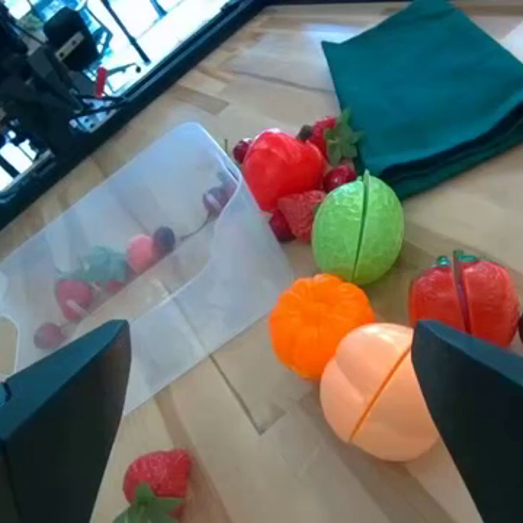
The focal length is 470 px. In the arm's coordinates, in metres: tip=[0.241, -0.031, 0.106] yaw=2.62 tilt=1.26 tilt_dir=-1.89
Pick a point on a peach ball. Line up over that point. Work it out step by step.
Peach ball: at (388, 392)
Spot straight below the gripper: (434, 511)
Gap right in the image ≈ 0.004 m
Gap up in the image ≈ 0.027 m
Image right, in the arm's axes = (cos(yaw), sin(yaw)) = (cos(2.62), sin(2.62)) = (-0.867, 0.498)
Image up, in the arm's axes = (-sin(yaw), cos(yaw)) = (-0.498, -0.867)
Move = gap right × image right + gap up × image up = 0.004 × (-0.867, 0.498) + 0.027 × (-0.498, -0.867) = (-0.017, -0.021) m
New position = tip + move = (0.241, -0.031) + (-0.017, -0.021) = (0.224, -0.052) m
Distance to move = √((-0.017)² + (-0.021)²) = 0.027 m
Lined up before moving (within 0.02 m)? 0.027 ≥ 0.02, so no
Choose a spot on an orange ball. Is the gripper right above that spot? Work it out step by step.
Orange ball: at (318, 323)
Spot straight below the gripper: (434, 511)
Gap right in the image ≈ -0.022 m
Gap up in the image ≈ 0.078 m
Image right, in the arm's axes = (cos(yaw), sin(yaw)) = (cos(2.62), sin(2.62)) = (-0.867, 0.498)
Image up, in the arm's axes = (-sin(yaw), cos(yaw)) = (-0.498, -0.867)
Move = gap right × image right + gap up × image up = -0.022 × (-0.867, 0.498) + 0.078 × (-0.498, -0.867) = (-0.020, -0.079) m
New position = tip + move = (0.241, -0.031) + (-0.020, -0.079) = (0.221, -0.110) m
Distance to move = √((-0.020)² + (-0.079)²) = 0.081 m
Lined up (within 0.02 m)? 0.081 ≥ 0.02, so no
